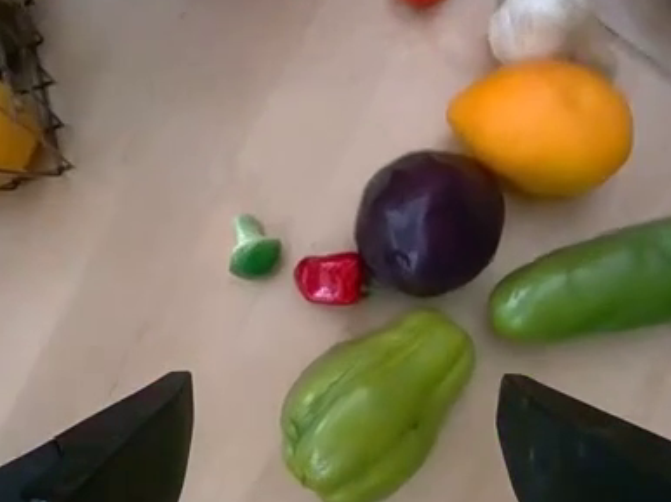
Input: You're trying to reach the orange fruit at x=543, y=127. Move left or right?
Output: right
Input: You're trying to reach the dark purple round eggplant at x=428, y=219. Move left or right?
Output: right
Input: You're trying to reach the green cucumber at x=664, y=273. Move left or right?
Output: right
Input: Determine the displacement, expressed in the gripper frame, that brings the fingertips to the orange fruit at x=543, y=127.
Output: 10.1 centimeters right, 4.4 centimeters up and 15.0 centimeters forward
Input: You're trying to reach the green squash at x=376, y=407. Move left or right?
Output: right
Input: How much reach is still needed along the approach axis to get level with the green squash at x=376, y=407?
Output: 11.1 centimeters
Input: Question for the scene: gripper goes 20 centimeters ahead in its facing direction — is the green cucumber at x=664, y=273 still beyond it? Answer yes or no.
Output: no
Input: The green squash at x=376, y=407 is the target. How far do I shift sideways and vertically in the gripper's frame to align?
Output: 3.2 centimeters right and 6.7 centimeters down
